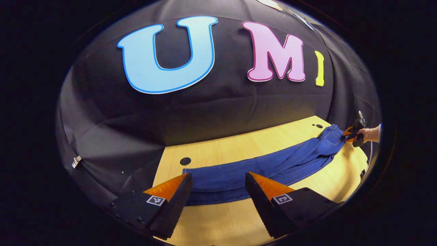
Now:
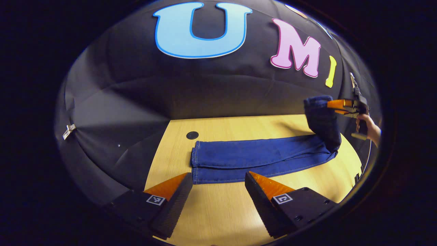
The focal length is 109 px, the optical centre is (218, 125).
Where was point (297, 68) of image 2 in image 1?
[281, 76]
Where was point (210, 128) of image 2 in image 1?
[201, 153]
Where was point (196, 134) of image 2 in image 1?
[189, 159]
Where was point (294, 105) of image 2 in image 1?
[285, 114]
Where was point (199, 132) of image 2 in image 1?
[191, 157]
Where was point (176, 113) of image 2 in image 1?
[168, 141]
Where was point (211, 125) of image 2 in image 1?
[203, 148]
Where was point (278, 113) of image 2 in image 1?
[271, 126]
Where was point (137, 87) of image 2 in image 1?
[127, 122]
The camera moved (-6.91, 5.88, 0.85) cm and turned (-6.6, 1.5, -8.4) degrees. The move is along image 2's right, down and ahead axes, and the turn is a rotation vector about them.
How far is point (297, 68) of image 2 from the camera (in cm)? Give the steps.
In image 1: (281, 76)
Lens distortion: too large to triangulate
Depth by eye ≈ 31.0 cm
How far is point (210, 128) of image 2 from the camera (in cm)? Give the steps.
In image 1: (201, 153)
Lens distortion: too large to triangulate
Depth by eye ≈ 49.8 cm
